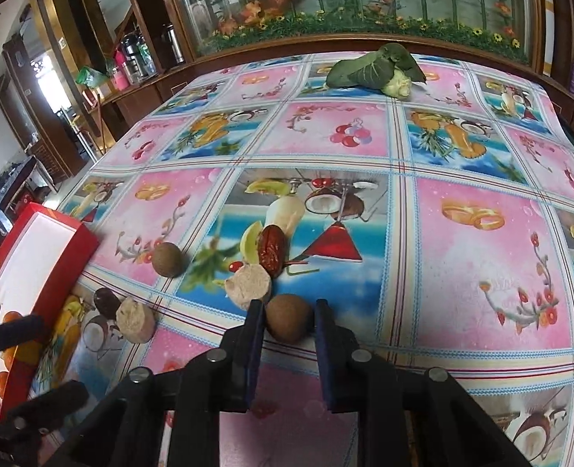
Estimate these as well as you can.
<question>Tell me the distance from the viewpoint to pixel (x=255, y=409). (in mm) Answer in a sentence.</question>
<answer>The depth is 99 mm.</answer>
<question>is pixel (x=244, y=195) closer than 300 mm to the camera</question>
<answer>Yes</answer>
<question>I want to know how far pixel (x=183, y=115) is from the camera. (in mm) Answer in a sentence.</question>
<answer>The depth is 369 mm.</answer>
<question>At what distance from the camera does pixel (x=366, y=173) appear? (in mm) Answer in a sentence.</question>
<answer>That's 186 mm.</answer>
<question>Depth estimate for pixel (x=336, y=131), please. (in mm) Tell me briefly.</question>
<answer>235 mm from the camera.</answer>
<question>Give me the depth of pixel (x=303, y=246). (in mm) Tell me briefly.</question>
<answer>Estimated at 155 mm.</answer>
